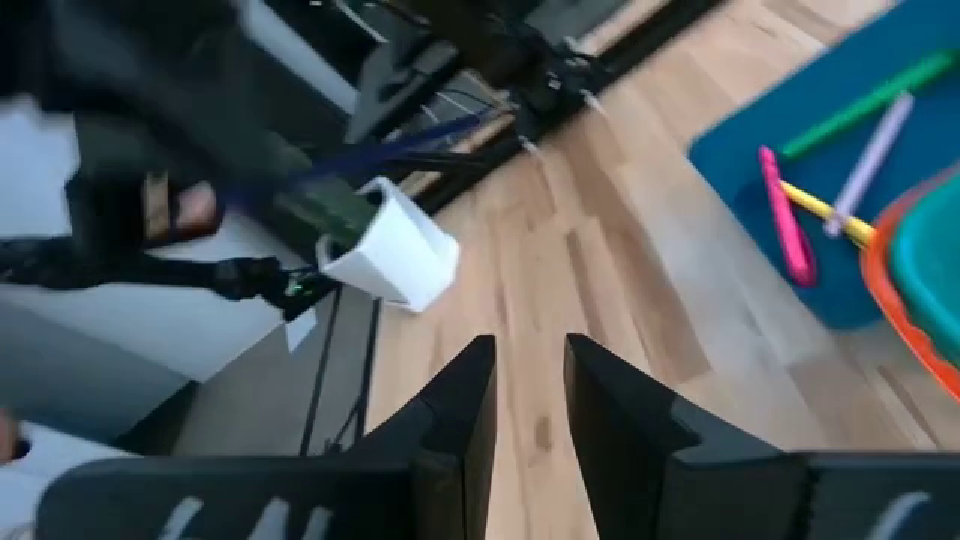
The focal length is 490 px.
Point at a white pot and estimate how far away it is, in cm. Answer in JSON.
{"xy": [398, 264], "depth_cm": 61.2}
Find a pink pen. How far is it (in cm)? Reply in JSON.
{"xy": [798, 254], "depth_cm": 35.3}
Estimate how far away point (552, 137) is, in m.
0.707
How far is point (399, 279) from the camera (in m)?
0.624
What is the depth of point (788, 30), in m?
0.513
